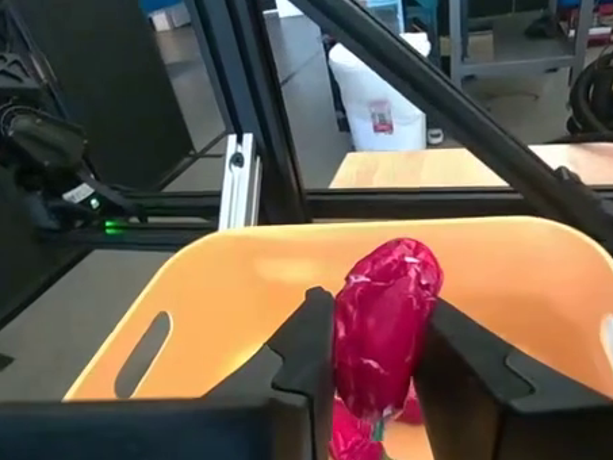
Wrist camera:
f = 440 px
From the lens, the surface at <176, 43> is about 360 centimeters away.
Seen from the camera, the surface at <75, 213> lies at a depth of 43 centimeters.
Of the surface at <46, 378> and the surface at <291, 371>, the one in front from the camera's view is the surface at <291, 371>.
